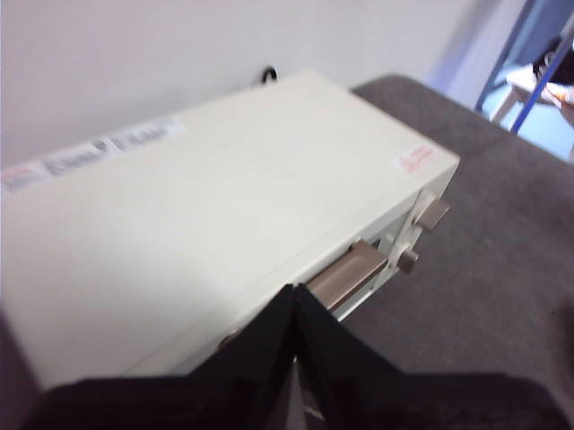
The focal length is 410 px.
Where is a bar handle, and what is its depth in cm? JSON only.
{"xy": [346, 279], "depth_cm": 28.6}
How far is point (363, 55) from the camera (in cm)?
84.6
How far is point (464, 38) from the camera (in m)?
1.140
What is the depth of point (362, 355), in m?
0.086
